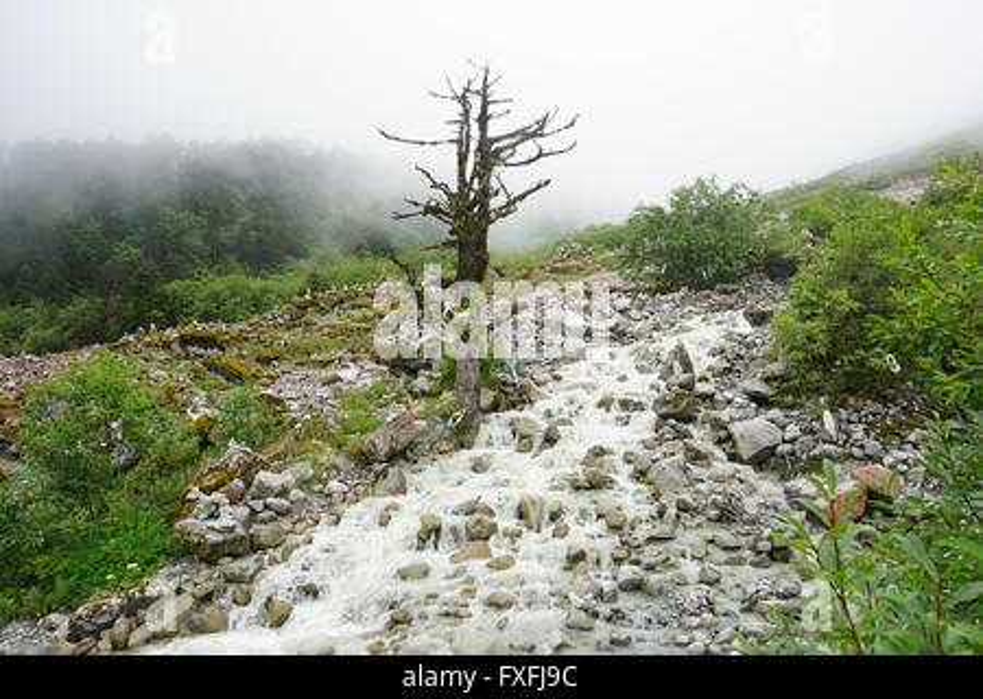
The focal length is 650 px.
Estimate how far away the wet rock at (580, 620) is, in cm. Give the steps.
Endpoints: (566, 621), (595, 621)
Real size: about 29.6 cm
Size in the image = 595 - 566 = 29 px
Distance from the camera = focal length * real size / size in the image = 650 * 29.6 / 29 = 663.4 cm
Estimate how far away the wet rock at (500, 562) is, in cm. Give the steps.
Endpoints: (486, 564), (514, 560)
Real size: about 34.3 cm
Size in the image = sqrt((514 - 486)^2 + (564 - 560)^2) = 28 px
Distance from the camera = focal length * real size / size in the image = 650 * 34.3 / 28 = 796.2 cm
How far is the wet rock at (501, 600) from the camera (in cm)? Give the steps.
Endpoints: (484, 600), (515, 600)
Real size: about 32.9 cm
Size in the image = 515 - 484 = 31 px
Distance from the camera = focal length * real size / size in the image = 650 * 32.9 / 31 = 689.8 cm
